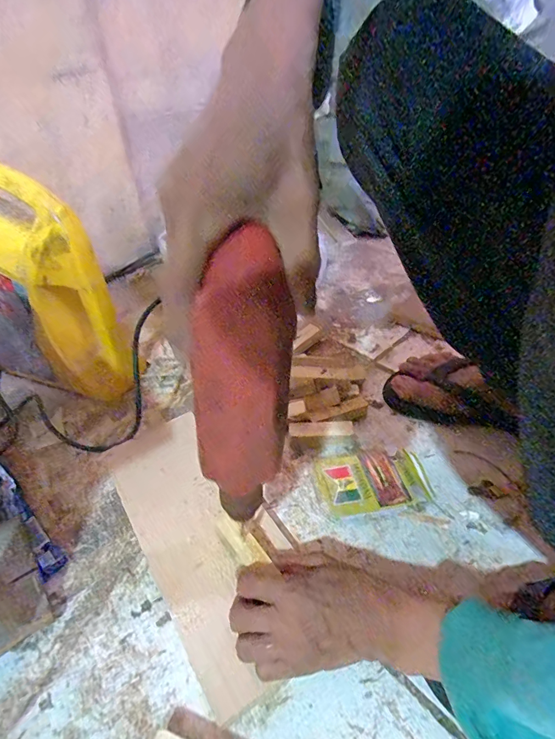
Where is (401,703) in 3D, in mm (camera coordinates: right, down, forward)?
(90, 246, 301)

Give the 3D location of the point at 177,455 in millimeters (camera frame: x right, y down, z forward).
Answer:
(-116, 99, 461)

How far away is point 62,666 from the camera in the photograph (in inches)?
12.61

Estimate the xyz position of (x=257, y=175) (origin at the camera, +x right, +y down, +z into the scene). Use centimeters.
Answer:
(-1.0, -9.3, 19.9)

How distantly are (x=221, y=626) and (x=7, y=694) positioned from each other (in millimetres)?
180

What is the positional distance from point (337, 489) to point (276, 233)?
310mm

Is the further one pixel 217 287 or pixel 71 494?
pixel 71 494

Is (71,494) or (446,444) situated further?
(446,444)

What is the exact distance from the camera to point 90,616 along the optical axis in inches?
13.73

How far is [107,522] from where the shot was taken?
16.57 inches

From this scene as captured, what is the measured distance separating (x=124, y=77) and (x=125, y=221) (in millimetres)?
231

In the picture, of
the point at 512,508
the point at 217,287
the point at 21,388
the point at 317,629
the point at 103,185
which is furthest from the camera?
the point at 103,185

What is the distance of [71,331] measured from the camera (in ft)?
1.687

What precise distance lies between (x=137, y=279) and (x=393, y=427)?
601 millimetres

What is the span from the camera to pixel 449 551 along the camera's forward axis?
0.390 metres

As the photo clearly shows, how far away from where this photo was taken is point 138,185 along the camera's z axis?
30.88 inches

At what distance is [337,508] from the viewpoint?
42.3 cm

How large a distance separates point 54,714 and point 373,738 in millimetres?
239

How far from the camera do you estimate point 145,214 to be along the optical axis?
81.5 cm

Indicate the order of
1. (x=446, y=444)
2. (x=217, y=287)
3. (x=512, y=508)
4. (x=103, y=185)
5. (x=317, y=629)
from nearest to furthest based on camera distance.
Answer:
(x=217, y=287)
(x=317, y=629)
(x=512, y=508)
(x=446, y=444)
(x=103, y=185)

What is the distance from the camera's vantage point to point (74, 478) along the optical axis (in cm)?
45.8

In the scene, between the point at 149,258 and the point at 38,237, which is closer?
the point at 38,237

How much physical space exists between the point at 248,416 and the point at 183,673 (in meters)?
0.243
